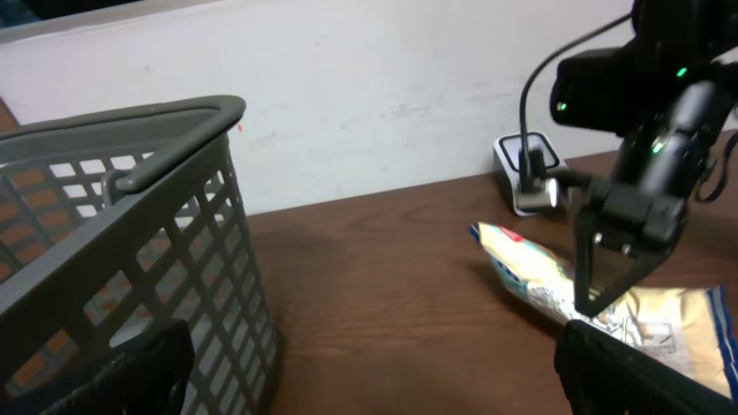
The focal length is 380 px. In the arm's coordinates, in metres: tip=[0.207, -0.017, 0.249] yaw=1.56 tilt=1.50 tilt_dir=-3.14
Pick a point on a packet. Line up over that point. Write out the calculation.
Packet: at (672, 322)
Spot straight below the gripper: below the image
Offset right in the image ~ 0.195 m
Offset up in the image ~ 0.124 m
Image right, in the arm's axes = (cos(yaw), sin(yaw)) = (cos(1.56), sin(1.56)) = (0.011, 1.000)
Image up, in the arm's axes = (-sin(yaw), cos(yaw)) = (-1.000, 0.011)
Move = offset right * image right + offset up * image up = 0.195 * (0.011, 1.000) + 0.124 * (-1.000, 0.011) = (-0.122, 0.196) m
Target = tip + move = (0.207, -0.017) + (-0.122, 0.196) = (0.085, 0.179) m
Distance to move = sqrt((-0.122)**2 + 0.196**2) = 0.231 m
Lined up before the move (within 0.02 m)? 0.231 >= 0.02, so no
